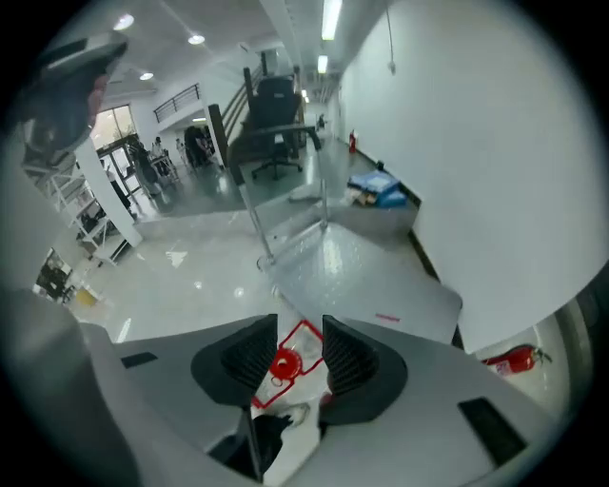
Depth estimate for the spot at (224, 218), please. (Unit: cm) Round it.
123
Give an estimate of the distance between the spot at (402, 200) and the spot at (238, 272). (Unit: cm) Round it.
145
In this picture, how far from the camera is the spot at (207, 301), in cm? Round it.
88
